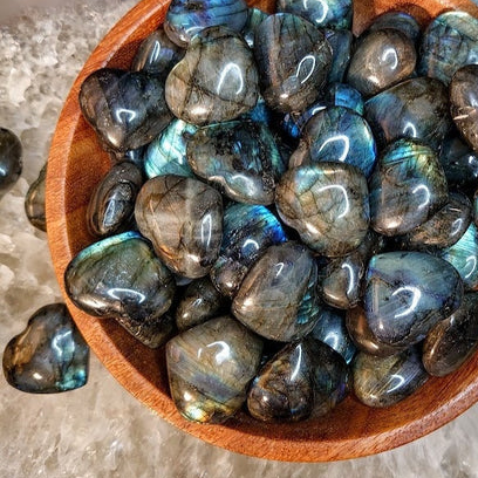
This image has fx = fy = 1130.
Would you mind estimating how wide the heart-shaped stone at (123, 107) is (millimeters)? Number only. 27
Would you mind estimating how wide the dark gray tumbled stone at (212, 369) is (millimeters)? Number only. 31
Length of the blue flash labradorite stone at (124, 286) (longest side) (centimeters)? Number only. 3.4
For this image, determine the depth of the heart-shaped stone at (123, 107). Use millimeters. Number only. 330
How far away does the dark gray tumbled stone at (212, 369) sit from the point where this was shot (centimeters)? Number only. 32.1
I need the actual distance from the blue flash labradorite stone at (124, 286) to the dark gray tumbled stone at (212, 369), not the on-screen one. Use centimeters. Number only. 3.4
